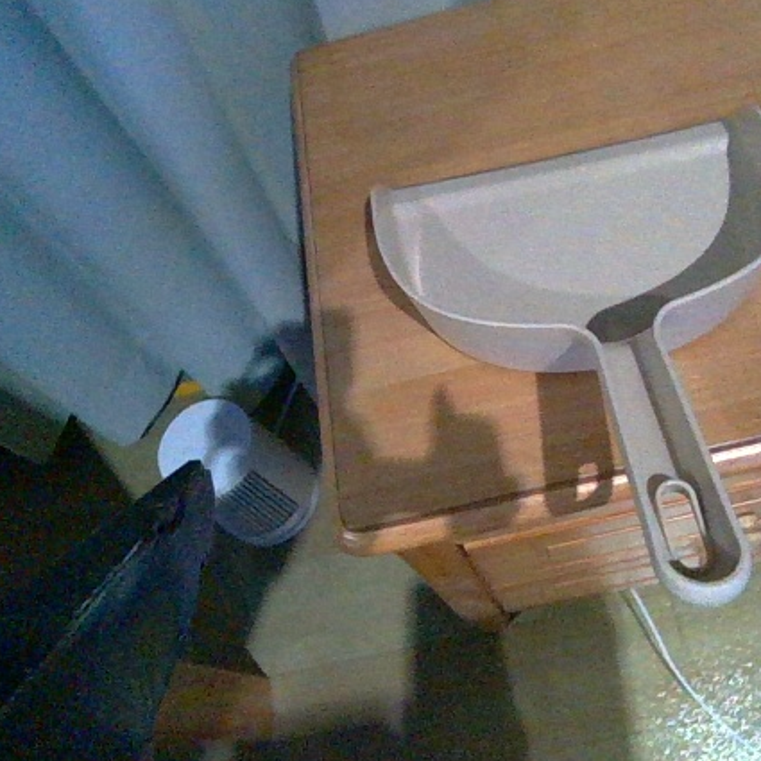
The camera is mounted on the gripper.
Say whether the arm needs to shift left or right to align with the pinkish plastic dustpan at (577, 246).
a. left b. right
b
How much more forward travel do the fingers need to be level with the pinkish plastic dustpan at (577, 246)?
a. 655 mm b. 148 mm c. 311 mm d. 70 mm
c
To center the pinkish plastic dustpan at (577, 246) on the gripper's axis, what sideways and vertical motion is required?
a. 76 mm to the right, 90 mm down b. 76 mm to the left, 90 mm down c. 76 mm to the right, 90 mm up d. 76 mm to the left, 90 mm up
a
